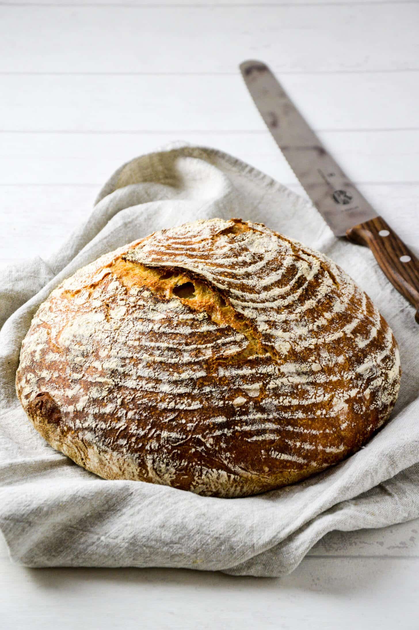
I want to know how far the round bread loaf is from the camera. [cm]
56.1
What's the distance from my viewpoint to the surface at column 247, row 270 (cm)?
59.7
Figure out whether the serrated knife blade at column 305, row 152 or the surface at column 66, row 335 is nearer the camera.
surface at column 66, row 335
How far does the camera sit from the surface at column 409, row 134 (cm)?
88.5
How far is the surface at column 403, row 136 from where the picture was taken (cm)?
88.4
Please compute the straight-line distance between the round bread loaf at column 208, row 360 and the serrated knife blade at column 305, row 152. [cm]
31.8
